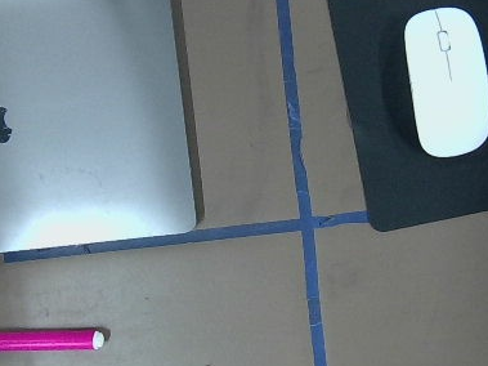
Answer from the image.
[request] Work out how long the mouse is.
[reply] 11.3 cm
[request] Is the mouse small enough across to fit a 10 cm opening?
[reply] yep
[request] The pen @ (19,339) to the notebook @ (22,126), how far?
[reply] 17.3 cm
